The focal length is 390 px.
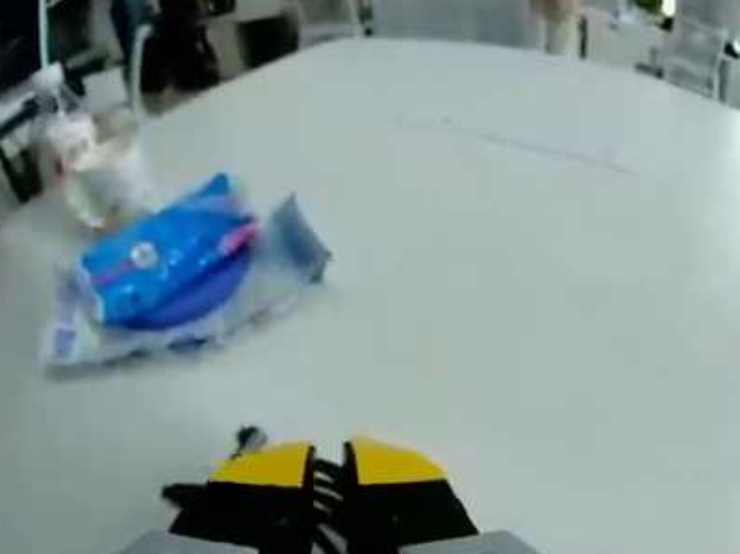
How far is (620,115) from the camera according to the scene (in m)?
0.46

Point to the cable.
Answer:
[191,493]

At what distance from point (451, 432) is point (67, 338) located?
24.5 centimetres

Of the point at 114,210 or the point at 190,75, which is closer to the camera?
the point at 114,210

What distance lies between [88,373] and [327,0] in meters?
3.09

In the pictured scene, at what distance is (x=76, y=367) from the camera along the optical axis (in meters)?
0.20

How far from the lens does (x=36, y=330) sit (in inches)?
9.04

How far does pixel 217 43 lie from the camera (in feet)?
10.64

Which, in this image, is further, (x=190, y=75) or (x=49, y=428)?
(x=190, y=75)

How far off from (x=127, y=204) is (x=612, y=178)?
0.45 m

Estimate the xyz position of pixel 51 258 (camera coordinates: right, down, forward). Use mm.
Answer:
(-321, -17, 304)

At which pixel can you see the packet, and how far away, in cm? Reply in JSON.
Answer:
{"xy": [178, 277], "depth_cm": 24.1}

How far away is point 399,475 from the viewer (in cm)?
8.5

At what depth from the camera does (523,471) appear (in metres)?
0.15

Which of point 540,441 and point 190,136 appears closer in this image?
point 540,441

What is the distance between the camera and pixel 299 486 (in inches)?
3.10

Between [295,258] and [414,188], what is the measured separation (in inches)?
5.36

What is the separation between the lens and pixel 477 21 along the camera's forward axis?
86.4 centimetres

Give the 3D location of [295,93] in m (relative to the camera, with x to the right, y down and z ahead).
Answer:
(-0.114, -0.300, 0.585)
